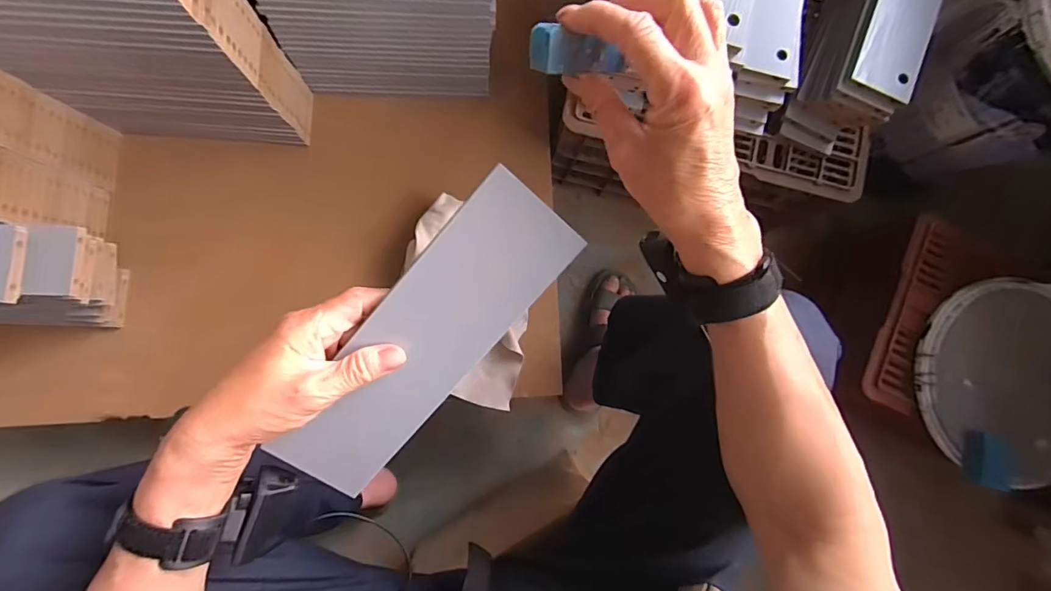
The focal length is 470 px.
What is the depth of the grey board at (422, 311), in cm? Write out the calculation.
Edge pixels: (542, 201), (309, 474)
True size ~ 25.7 cm
Size in pixels = sqrt((542 - 309)**2 + (474 - 201)**2) = 359 px
Distance = focal length * true size / size in pixels = 470 * 25.7 / 359 = 33.6 cm
